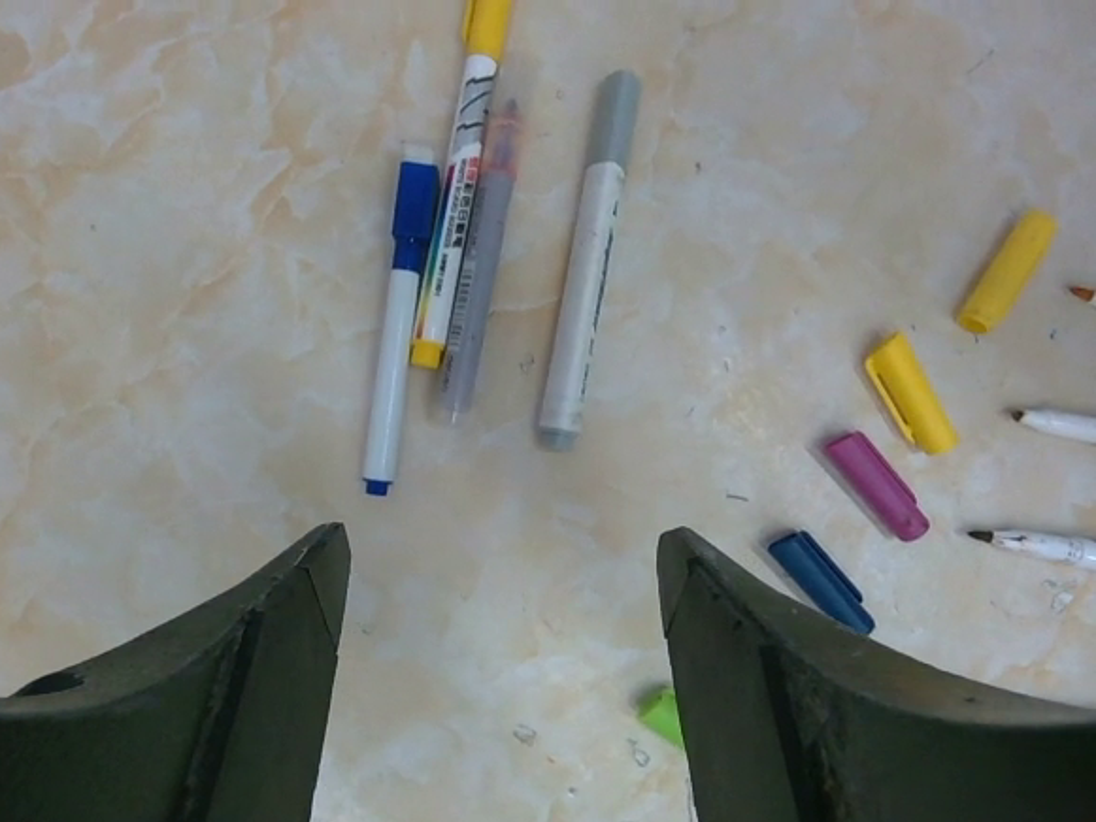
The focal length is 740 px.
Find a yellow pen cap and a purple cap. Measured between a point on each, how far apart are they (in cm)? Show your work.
Yellow pen cap: pixel (893, 366), depth: about 23.8 cm
Purple cap: pixel (863, 466), depth: about 23.7 cm
Difference in the image plane: about 3.4 cm
Depth difference = 23.8 - 23.7 = 0.1 cm
Distance = sqrt(difference in the image plane^2 + depth difference^2) = sqrt(3.4^2 + 0.1^2) = 3.4 cm
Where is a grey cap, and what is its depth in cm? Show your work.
Position in the image: (615, 112)
Opposite edges: (607, 160), (623, 69)
Span in the image = sqrt((623 - 607)^2 + (160 - 69)^2) = 92 px
Real span: about 3.0 cm
Distance from the camera = focal length * real span / span in the image = 740 * 3.0 / 92 = 24.1 cm
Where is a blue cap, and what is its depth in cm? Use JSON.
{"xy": [804, 560], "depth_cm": 23.6}
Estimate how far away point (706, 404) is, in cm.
24.5
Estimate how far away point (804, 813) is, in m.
0.077
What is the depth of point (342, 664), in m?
0.240
